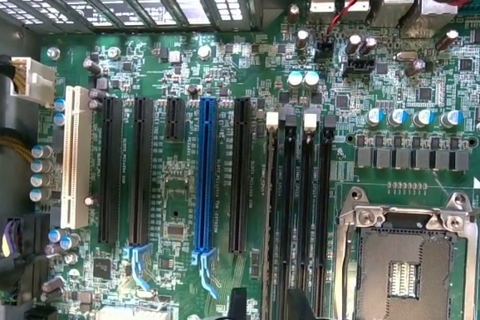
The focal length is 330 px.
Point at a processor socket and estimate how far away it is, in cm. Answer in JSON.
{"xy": [408, 263], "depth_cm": 18.5}
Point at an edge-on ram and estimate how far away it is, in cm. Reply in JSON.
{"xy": [270, 222], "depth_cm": 19.3}
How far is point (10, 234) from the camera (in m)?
0.182
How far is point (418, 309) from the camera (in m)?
0.184
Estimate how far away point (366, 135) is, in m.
0.189
